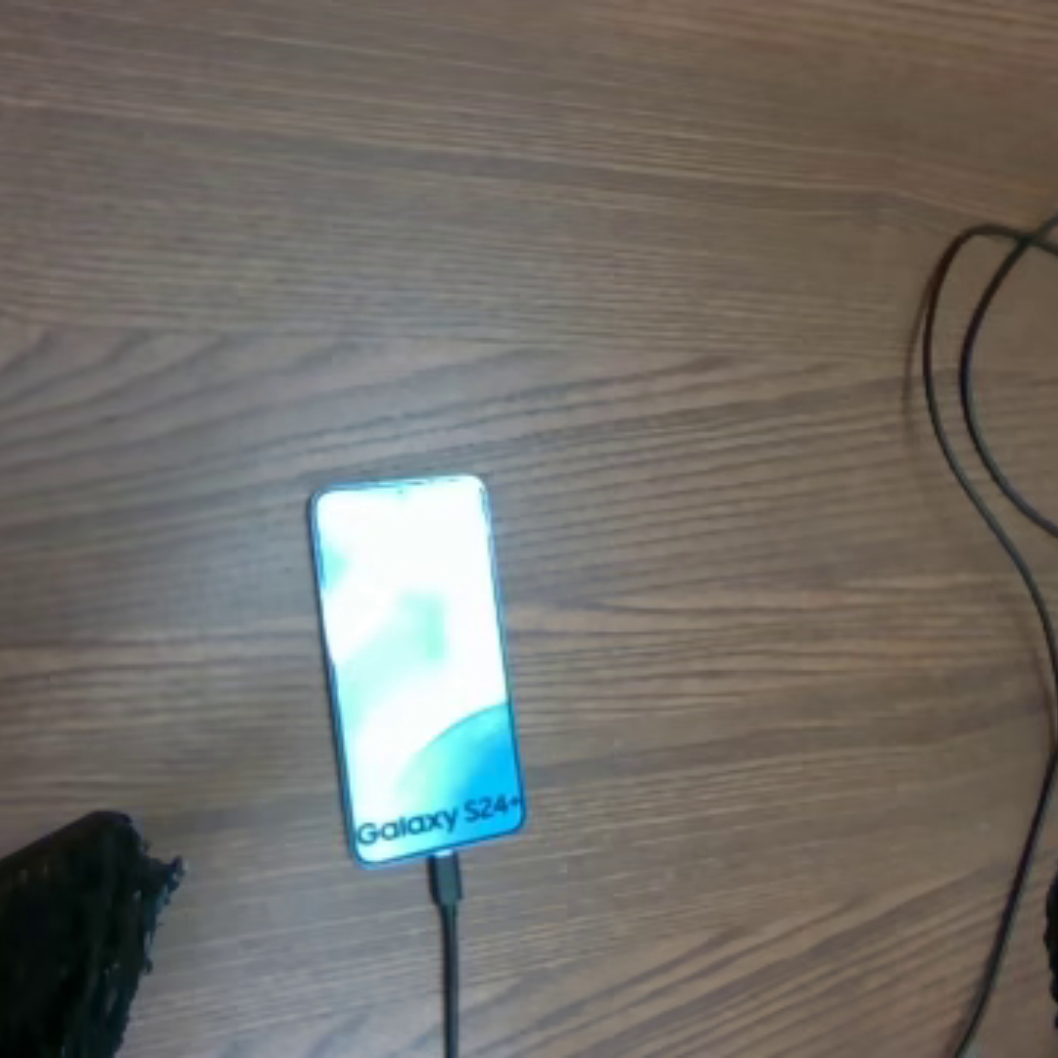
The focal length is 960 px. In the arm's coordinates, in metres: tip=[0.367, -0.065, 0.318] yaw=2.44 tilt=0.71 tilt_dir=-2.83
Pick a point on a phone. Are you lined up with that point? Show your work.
Phone: pixel (401, 530)
Going straight down, the gripper lands at: (282, 703)
Offset right in the image ≈ 0.043 m
Offset up in the image ≈ 0.073 m
Image right, in the arm's axes = (cos(yaw), sin(yaw)) = (cos(2.44), sin(2.44)) = (-0.764, 0.645)
Image up, in the arm's axes = (-sin(yaw), cos(yaw)) = (-0.645, -0.764)
Move = offset right × image right + offset up × image up = 0.043 × (-0.764, 0.645) + 0.073 × (-0.645, -0.764) = (-0.080, -0.028) m
Target = tip + move = (0.367, -0.065) + (-0.080, -0.028) = (0.287, -0.093) m
Distance to move = √((-0.080)² + (-0.028)²) = 0.085 m
Lined up (within 0.02 m)? 0.085 ≥ 0.02, so no
